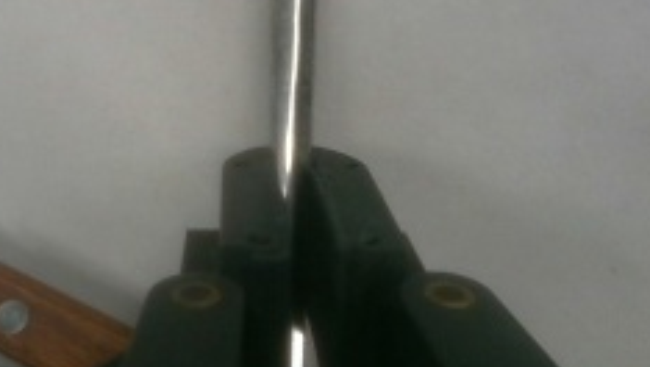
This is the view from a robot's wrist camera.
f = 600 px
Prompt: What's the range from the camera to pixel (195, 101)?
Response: It's roughly 11.3 cm from the lens.

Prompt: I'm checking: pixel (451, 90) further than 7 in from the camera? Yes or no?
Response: no

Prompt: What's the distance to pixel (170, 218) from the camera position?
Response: 11.3 cm from the camera.

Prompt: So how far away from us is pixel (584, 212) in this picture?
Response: I'd say 11.7 cm.

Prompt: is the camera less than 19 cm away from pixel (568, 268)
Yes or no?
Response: yes

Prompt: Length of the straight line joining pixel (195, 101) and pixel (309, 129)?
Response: My estimate is 2.4 cm.

